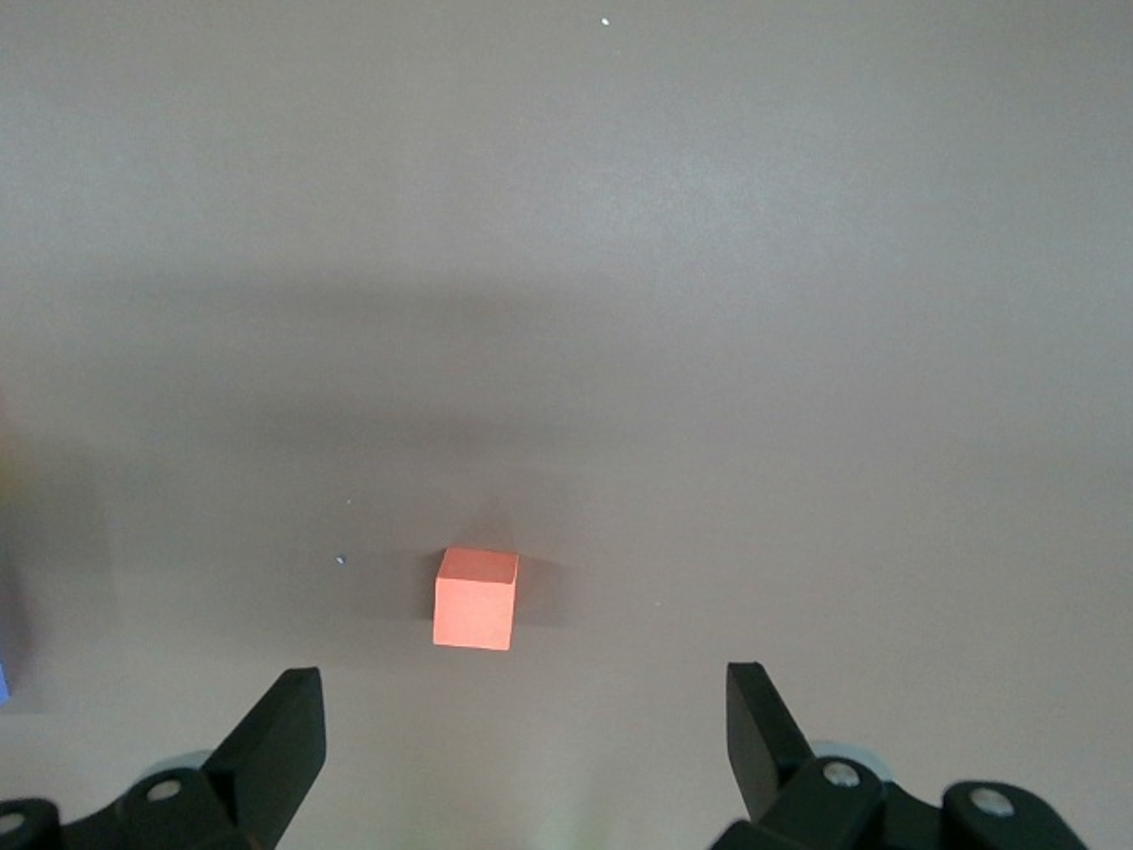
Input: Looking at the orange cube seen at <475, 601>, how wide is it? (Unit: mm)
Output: It's about 65 mm across.
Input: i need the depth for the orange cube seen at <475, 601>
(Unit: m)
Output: Looks like 0.545 m.
